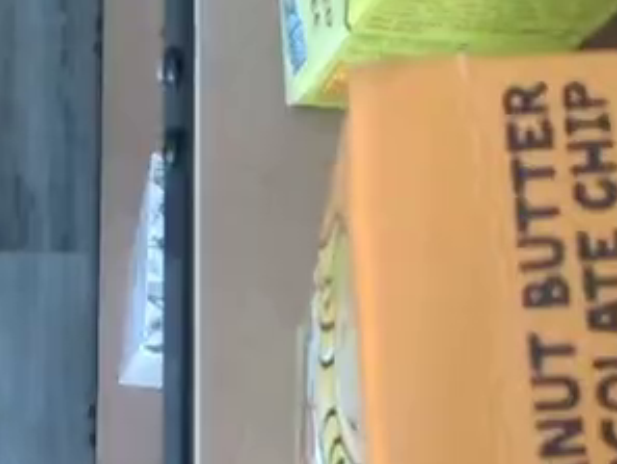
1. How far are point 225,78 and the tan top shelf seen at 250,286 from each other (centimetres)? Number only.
4.7
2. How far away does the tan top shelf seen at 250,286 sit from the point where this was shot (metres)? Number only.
0.265
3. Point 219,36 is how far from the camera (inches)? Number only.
11.0
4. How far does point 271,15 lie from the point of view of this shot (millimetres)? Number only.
282
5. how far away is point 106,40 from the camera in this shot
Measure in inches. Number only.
37.5
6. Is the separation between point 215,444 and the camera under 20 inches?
Yes
